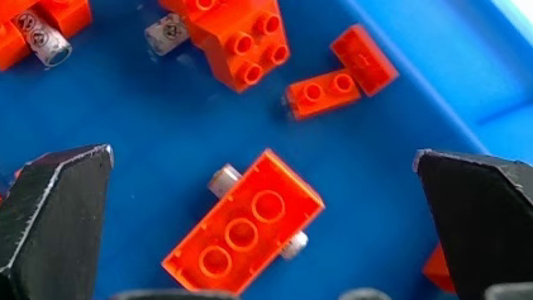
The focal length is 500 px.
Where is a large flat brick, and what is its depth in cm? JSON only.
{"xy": [243, 237], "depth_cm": 18.5}
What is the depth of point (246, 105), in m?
0.212
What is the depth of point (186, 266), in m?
0.182
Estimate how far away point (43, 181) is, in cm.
7.4
